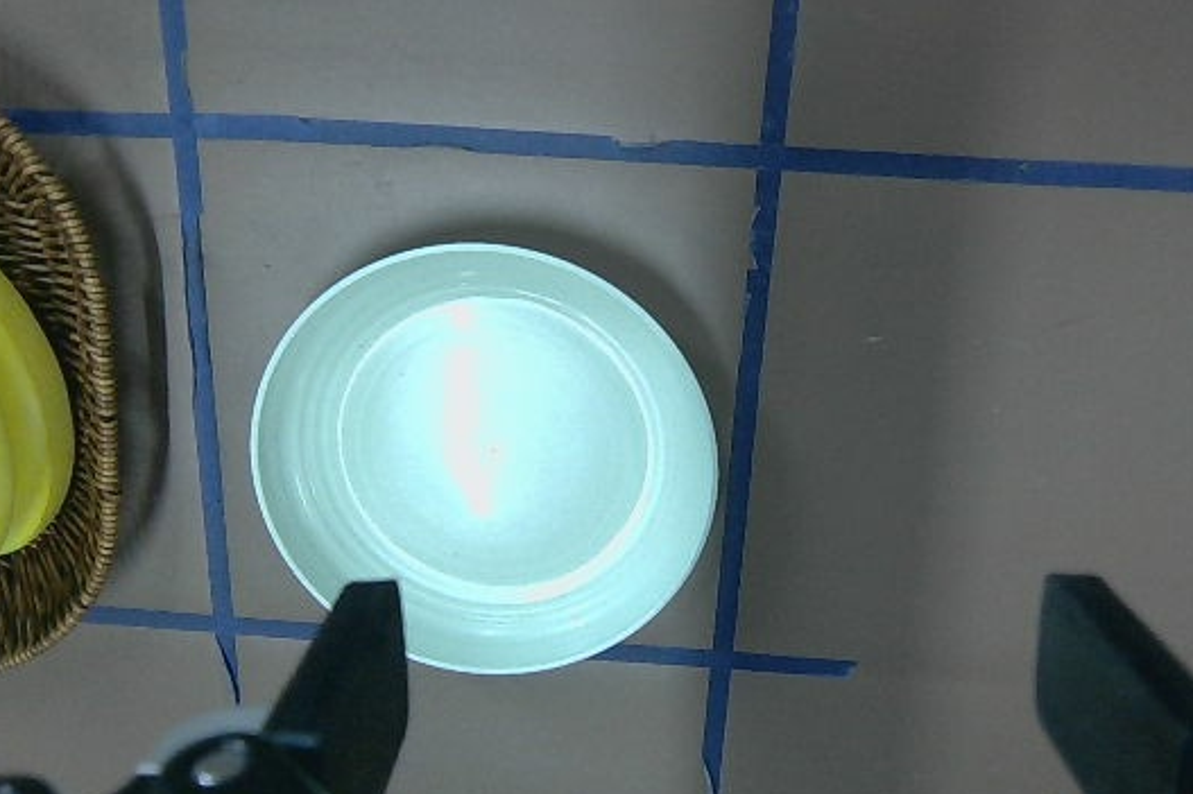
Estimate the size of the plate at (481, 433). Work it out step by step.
Actual size ~ 19.5 cm
Edge pixels: (252, 458), (716, 458)
Size in pixels = 716 - 252 = 464 px
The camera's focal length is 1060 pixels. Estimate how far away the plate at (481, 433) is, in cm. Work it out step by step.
Distance = focal length * actual size / size in pixels = 1060 * 19.5 / 464 = 44.5 cm
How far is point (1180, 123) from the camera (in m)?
0.412
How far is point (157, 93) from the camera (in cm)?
42.5
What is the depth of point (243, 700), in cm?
51.8
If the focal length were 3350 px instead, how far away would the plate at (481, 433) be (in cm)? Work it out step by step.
Distance = focal length * actual size / size in pixels = 3350 * 19.5 / 464 = 140.8 cm
